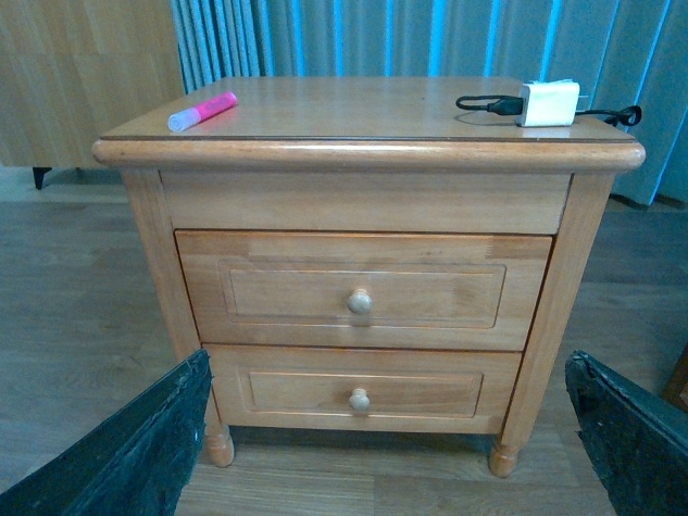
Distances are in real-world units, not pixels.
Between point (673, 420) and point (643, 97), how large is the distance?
1493 millimetres

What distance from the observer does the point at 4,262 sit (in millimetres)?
1178

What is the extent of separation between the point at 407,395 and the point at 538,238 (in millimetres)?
249

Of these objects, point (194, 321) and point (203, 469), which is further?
point (203, 469)

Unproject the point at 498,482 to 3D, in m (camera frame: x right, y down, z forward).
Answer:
(0.224, 0.327, 0.617)

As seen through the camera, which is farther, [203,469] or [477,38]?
[477,38]

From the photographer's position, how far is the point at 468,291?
0.449 meters

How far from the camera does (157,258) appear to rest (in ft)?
1.461

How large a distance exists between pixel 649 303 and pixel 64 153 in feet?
5.997

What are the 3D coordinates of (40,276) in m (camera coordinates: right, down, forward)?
(-0.784, 0.048, 1.110)

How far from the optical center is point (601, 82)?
46.90 inches

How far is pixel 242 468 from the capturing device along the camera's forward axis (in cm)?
64.1

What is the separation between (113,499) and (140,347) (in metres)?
0.911

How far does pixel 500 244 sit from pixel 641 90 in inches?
44.65

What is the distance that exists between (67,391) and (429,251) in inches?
28.61

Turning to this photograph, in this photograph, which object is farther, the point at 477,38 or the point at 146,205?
the point at 477,38

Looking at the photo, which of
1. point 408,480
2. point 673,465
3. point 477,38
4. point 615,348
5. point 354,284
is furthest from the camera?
point 477,38

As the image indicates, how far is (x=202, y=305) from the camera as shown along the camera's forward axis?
47.4 centimetres

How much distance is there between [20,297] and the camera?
3.396 ft

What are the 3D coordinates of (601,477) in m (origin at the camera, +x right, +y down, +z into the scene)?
(0.053, 0.045, 0.087)

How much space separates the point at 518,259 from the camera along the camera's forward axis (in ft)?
1.406

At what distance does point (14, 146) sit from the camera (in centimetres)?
151.0

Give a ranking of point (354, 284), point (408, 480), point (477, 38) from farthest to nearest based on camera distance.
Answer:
point (477, 38) → point (408, 480) → point (354, 284)
